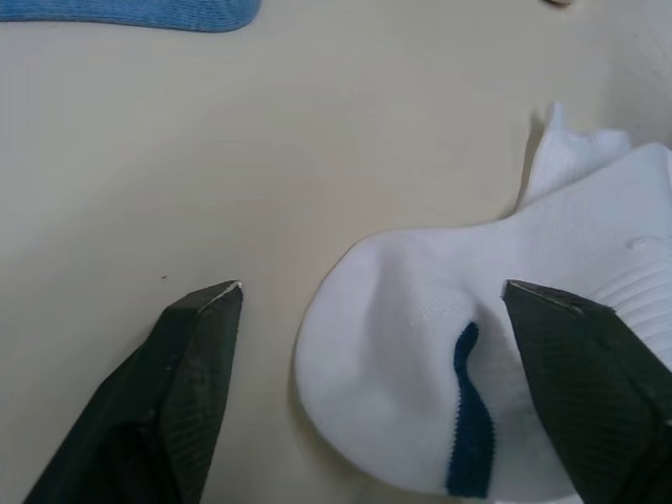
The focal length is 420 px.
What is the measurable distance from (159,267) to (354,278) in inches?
1.97

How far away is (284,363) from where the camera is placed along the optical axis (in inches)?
3.87

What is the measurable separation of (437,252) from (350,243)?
0.028 metres

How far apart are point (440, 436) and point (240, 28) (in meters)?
0.150

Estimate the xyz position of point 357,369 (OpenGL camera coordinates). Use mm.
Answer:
(5, -29, -102)

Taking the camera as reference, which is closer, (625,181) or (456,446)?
(456,446)

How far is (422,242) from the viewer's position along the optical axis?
0.127 m

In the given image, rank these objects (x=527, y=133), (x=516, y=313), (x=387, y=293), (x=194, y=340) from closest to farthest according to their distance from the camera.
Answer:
(x=194, y=340) → (x=516, y=313) → (x=387, y=293) → (x=527, y=133)

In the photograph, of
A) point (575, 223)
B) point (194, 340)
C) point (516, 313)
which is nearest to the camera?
point (194, 340)

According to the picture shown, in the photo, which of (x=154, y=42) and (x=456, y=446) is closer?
(x=456, y=446)

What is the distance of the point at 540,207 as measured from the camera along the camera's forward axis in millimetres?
151

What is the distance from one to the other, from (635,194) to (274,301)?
14.7cm

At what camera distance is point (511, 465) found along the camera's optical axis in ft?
0.303

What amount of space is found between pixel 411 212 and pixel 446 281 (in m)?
0.026

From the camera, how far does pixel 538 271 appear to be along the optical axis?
0.135 metres

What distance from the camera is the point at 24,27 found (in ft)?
0.388

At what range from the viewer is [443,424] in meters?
0.096

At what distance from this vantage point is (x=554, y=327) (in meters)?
0.078

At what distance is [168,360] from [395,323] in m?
0.062

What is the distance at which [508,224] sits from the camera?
14.4 cm

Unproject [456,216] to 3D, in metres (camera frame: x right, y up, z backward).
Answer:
(0.040, 0.011, -0.139)

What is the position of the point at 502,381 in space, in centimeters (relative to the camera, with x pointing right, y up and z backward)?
(4.1, -3.3, -10.3)

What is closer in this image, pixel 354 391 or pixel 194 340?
pixel 194 340
